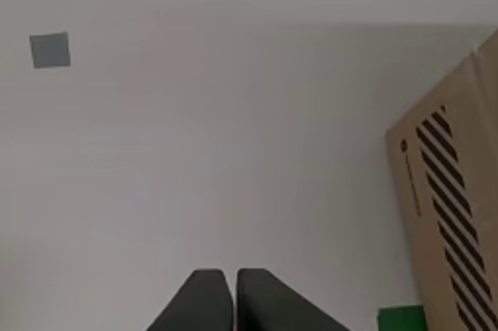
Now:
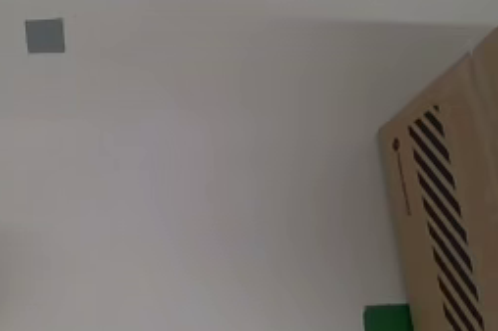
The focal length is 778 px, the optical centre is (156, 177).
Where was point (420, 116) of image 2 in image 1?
[427, 117]
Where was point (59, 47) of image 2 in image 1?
[65, 61]
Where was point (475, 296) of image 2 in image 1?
[488, 295]
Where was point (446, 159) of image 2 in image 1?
[454, 159]
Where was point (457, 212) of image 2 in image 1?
[468, 212]
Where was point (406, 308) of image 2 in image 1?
[420, 309]
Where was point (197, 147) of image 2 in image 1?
[204, 156]
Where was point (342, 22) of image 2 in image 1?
[345, 26]
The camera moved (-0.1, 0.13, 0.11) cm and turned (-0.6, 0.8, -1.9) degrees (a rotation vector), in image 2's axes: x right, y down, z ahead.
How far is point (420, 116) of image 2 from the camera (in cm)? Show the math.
Same point in image 1: (427, 117)
Lens distortion: small
Corrected for the turn = (427, 117) rotated by (0.6, -0.8, 1.9) degrees = (417, 118)
Shift in x = 417 − 420 = -3 px, too small to triangulate
Depth by eye ≈ 43.5 cm
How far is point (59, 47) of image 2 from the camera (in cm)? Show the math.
Same point in image 1: (65, 61)
Lens distortion: small
Corrected for the turn = (65, 61) rotated by (0.6, -0.8, 1.9) degrees = (58, 49)
Shift in y = 49 − 47 = 2 px, too small to triangulate
Depth by eye ≈ 46.9 cm
